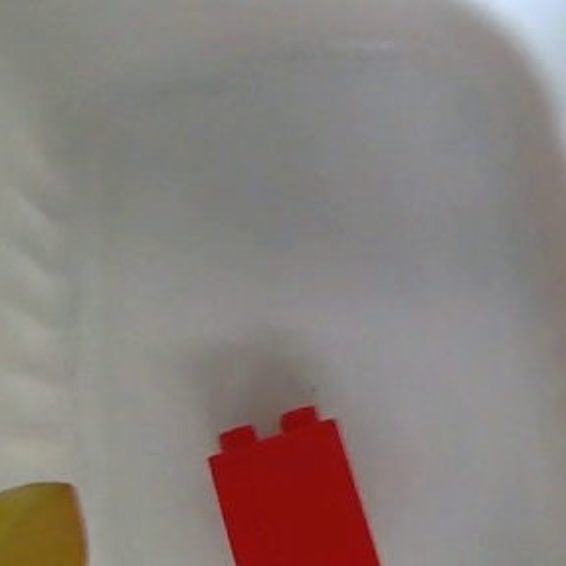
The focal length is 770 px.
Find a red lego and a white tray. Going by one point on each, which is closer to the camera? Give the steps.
Red lego: pixel (297, 525), depth ≈ 17.6 cm
White tray: pixel (283, 145), depth ≈ 23.8 cm
Depths: 17.6 < 23.8
Closer to the camera: red lego
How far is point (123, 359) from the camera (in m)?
0.214
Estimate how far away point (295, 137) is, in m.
0.239
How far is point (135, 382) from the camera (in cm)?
21.2
